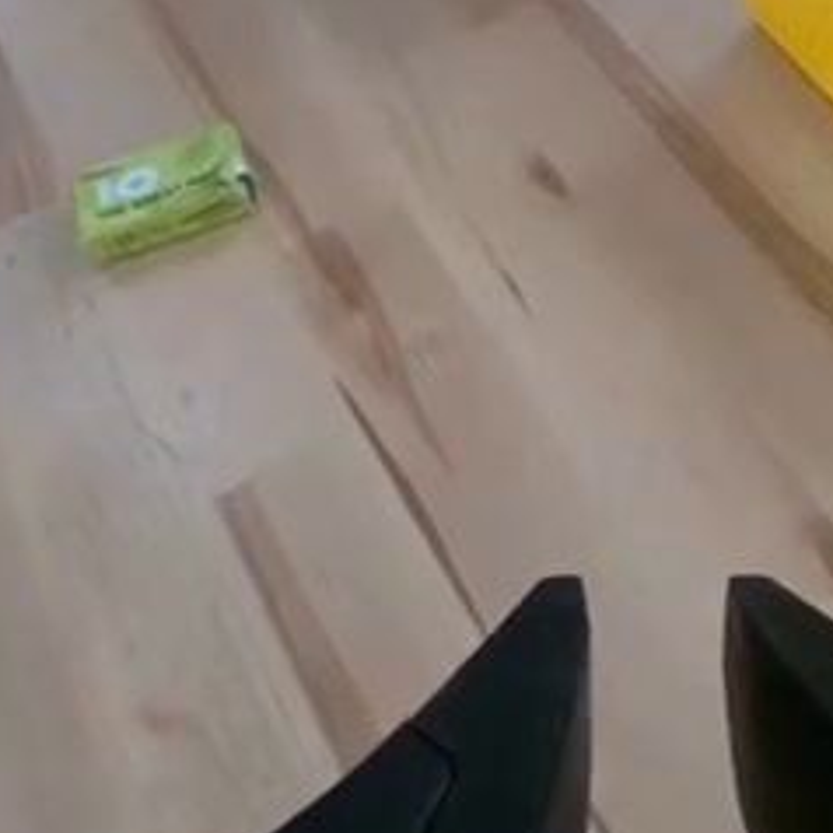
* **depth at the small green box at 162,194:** 336 mm
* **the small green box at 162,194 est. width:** 28 mm
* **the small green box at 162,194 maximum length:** 54 mm
